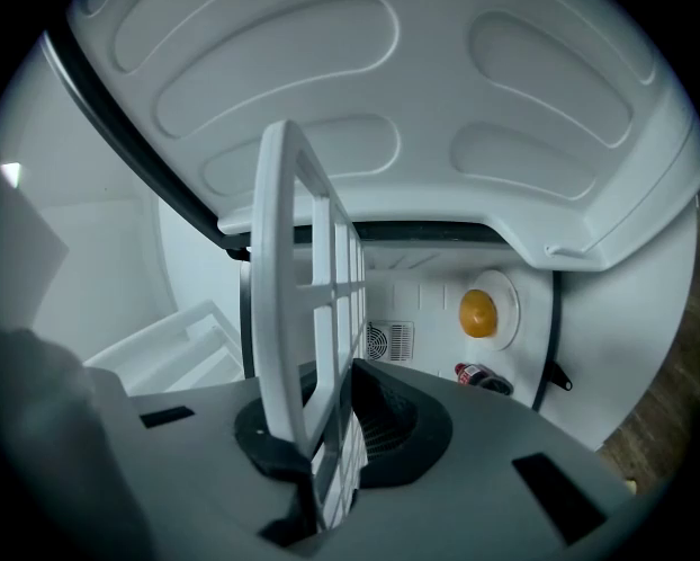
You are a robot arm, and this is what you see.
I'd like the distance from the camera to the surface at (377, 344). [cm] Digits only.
38
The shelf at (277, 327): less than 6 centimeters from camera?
yes
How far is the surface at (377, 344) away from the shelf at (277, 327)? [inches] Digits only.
15
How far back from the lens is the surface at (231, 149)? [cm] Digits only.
8
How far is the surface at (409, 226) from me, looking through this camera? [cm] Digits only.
12
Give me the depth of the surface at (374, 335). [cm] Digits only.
39
